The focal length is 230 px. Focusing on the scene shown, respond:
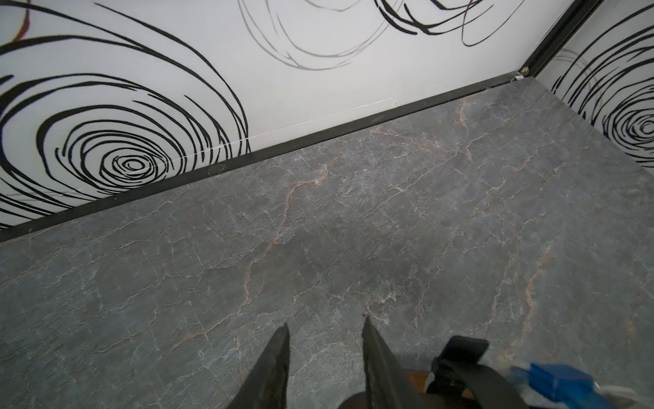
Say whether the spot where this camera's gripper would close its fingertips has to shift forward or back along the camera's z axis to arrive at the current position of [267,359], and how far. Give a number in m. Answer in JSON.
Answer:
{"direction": "back", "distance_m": 0.022}

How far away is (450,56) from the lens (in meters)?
0.386

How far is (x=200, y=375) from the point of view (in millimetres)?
213

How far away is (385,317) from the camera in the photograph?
247mm

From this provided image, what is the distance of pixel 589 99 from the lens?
45.0 cm

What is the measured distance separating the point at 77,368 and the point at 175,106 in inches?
10.10

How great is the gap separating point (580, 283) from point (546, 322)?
77mm

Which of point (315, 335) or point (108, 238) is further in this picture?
point (108, 238)

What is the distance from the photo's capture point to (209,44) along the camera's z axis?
22.8cm

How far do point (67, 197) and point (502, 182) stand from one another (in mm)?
586

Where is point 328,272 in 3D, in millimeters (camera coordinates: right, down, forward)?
(4, 71, 263)

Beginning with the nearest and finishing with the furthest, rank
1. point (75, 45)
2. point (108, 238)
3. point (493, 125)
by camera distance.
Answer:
1. point (75, 45)
2. point (108, 238)
3. point (493, 125)

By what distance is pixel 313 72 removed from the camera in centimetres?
30.1

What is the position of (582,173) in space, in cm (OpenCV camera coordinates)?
(40.7, -4.8, 36.1)

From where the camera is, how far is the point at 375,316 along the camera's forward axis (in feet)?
0.808

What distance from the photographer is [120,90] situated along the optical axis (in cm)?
22.5

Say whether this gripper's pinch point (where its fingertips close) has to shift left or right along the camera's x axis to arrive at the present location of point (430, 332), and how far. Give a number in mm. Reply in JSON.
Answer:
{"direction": "right", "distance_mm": 111}

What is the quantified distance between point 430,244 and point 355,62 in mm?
250

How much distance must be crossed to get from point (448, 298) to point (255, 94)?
327 millimetres

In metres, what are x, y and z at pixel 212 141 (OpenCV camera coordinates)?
(-0.156, -0.083, 0.316)

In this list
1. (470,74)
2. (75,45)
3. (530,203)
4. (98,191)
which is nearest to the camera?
(75,45)

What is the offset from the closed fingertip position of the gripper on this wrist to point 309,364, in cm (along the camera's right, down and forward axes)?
(-1.5, 9.3, 12.7)

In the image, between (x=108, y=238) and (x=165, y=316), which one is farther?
(x=108, y=238)

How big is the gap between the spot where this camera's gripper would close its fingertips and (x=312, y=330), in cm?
15.7

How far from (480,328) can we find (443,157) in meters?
0.221

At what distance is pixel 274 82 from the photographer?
28.9 cm

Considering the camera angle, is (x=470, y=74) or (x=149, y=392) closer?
(x=149, y=392)
